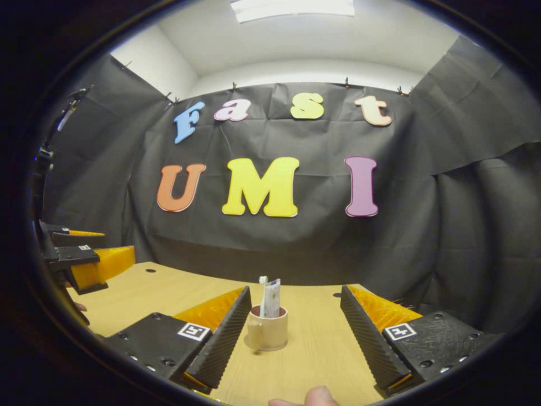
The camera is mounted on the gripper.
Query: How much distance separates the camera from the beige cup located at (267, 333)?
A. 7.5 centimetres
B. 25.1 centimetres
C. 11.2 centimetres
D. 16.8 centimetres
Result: B.
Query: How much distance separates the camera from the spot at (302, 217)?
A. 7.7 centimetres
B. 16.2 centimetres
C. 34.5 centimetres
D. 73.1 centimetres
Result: D.
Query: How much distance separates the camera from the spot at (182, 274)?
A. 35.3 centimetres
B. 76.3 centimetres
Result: B.
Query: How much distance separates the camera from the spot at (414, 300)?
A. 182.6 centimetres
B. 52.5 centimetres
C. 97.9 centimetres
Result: B.
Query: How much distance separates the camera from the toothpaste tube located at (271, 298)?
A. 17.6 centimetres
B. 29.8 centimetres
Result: B.
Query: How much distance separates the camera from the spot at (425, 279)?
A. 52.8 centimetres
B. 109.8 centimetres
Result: A.
